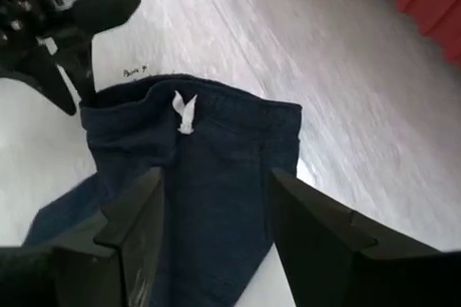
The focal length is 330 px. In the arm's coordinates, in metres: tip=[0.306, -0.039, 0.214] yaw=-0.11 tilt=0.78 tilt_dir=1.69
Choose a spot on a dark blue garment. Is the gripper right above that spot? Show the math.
Dark blue garment: at (217, 161)
Spot straight below the gripper: (243, 233)
Offset right in the picture ≈ -0.019 m
Offset up in the picture ≈ 0.066 m
Picture right, in the arm's axes = (cos(yaw), sin(yaw)) = (cos(-0.11), sin(-0.11)) = (0.994, -0.110)
Picture up, in the arm's axes = (-sin(yaw), cos(yaw)) = (0.110, 0.994)
Move = offset right × picture right + offset up × picture up = -0.019 × (0.994, -0.110) + 0.066 × (0.110, 0.994) = (-0.012, 0.068) m
Goal = tip + move = (0.306, -0.039) + (-0.012, 0.068) = (0.294, 0.029) m
Distance to move = √((-0.012)² + 0.068²) = 0.069 m
Lined up (within 0.02 m)? 0.069 ≥ 0.02, so no
